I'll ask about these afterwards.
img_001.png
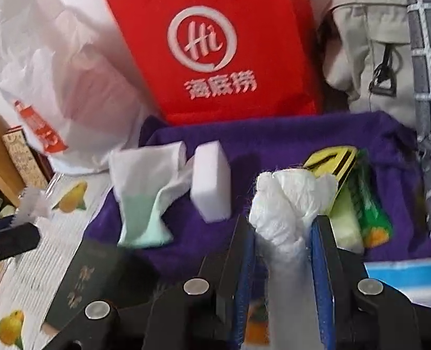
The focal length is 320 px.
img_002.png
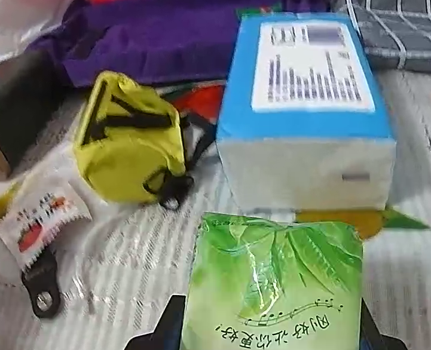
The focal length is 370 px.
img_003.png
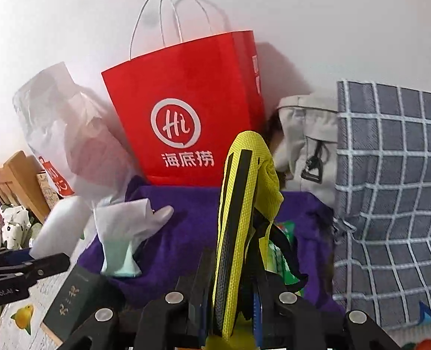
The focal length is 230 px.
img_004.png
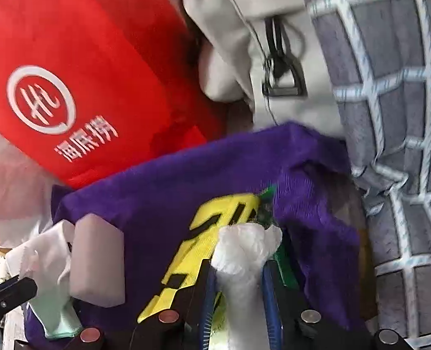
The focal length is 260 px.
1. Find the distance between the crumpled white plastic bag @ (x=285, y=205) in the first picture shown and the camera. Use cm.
11.5 cm.
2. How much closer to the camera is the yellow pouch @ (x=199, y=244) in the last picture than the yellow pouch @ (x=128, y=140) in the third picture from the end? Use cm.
5.9 cm.
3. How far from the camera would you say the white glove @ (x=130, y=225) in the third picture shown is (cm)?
33.7 cm.
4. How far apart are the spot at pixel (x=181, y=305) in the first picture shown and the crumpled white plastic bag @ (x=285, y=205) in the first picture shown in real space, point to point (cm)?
5.7 cm.
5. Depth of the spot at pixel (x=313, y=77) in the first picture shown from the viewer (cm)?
37.2 cm.
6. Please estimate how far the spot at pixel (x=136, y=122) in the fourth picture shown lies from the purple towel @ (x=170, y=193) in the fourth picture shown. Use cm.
7.9 cm.
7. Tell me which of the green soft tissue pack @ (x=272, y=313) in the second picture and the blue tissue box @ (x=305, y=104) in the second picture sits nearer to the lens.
The green soft tissue pack.
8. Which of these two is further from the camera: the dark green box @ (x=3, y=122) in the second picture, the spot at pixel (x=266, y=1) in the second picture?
The spot at pixel (x=266, y=1) in the second picture.
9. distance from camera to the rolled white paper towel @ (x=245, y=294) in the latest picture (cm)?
10.5 cm.
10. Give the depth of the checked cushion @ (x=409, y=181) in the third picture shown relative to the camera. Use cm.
21.4 cm.
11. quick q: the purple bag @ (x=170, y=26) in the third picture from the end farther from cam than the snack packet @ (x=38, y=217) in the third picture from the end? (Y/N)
Y.
